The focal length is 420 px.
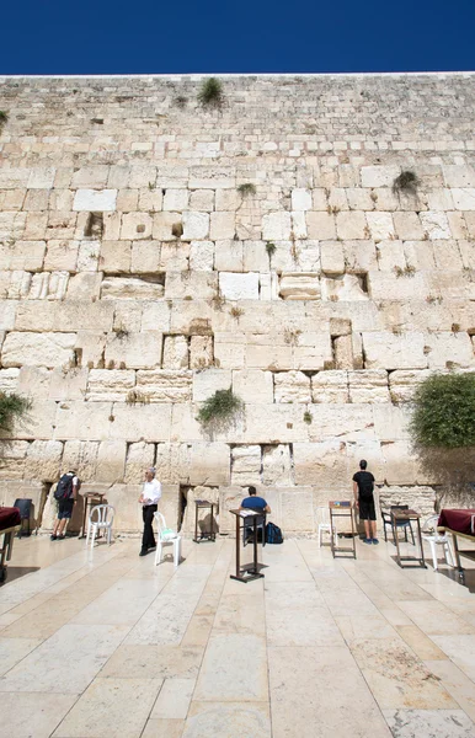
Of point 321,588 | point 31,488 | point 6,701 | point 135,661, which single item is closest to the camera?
point 6,701

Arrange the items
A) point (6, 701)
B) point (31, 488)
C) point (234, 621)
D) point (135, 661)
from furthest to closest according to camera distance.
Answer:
point (31, 488)
point (234, 621)
point (135, 661)
point (6, 701)

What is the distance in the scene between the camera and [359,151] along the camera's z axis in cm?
980

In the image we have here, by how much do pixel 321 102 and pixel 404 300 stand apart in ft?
18.1

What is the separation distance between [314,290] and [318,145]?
3851 mm

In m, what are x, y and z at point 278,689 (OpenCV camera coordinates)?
(0.23, 1.80, 2.34)

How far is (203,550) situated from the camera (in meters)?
5.96

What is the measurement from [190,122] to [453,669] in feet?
36.2

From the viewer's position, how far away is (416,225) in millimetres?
9133

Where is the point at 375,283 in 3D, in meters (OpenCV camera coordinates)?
(2.87, -1.77, 8.64)

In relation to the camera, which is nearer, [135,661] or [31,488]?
[135,661]

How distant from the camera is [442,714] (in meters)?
2.13

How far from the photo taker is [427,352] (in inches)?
321

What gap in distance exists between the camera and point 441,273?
8711 mm

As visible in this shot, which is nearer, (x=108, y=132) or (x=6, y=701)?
(x=6, y=701)

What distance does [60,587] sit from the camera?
4.18m

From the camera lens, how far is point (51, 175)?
9609 mm

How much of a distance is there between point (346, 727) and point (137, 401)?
633 cm

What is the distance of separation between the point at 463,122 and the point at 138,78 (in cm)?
801

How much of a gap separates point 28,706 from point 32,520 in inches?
213

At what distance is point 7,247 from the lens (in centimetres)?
898

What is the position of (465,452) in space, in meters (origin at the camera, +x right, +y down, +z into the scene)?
(4.03, 1.47, 7.36)

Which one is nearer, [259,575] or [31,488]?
[259,575]
